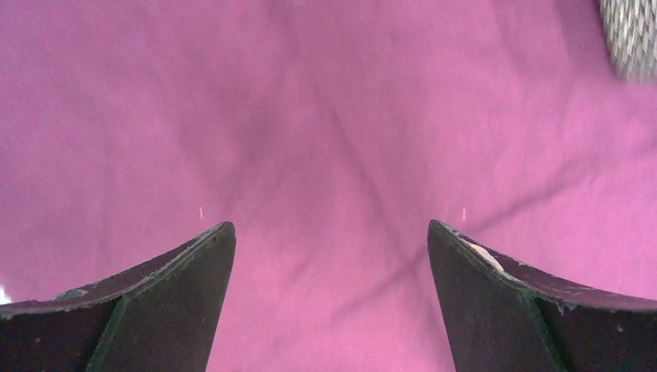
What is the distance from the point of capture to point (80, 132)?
20.9 centimetres

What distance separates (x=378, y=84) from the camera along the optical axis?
0.216 metres

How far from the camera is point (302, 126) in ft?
0.716

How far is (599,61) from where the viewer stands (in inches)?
8.74

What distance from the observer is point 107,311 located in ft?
0.213

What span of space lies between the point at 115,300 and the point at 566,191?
0.277 m

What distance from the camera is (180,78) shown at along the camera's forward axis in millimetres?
207

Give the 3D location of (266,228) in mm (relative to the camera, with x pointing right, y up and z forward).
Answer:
(-46, -28, 232)

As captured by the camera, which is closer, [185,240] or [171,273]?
[171,273]

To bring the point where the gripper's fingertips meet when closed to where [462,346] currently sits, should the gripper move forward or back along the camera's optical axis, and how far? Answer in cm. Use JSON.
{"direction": "back", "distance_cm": 4.2}

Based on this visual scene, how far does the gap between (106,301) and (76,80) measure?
0.646ft

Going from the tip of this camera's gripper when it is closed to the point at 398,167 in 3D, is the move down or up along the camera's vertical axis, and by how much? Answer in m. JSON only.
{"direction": "up", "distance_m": 0.032}

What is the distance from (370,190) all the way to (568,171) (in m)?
0.144

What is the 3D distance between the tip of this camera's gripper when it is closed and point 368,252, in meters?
0.100

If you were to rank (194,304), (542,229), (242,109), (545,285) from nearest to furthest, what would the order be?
(545,285) → (194,304) → (242,109) → (542,229)

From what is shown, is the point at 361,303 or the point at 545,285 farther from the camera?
the point at 361,303

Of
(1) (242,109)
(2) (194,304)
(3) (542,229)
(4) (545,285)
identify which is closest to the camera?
(4) (545,285)

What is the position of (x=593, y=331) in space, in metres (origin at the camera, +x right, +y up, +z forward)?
(0.042, -0.023, 0.054)

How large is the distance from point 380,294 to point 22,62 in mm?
274

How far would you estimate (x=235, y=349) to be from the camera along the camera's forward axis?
9.86 inches

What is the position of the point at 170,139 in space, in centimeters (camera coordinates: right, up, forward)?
(-10.5, 3.0, 21.4)

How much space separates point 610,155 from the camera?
0.781 ft

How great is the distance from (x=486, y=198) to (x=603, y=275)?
0.400ft

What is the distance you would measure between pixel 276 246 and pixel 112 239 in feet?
0.362

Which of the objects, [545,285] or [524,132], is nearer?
[545,285]

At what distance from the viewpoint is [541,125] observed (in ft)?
0.752

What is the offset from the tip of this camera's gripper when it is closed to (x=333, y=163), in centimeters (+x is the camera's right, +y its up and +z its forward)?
(0.2, 3.5, 7.6)
